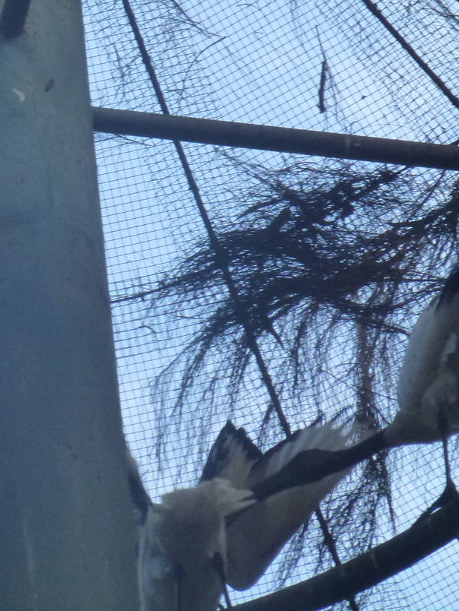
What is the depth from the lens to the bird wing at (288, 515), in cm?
1105.0
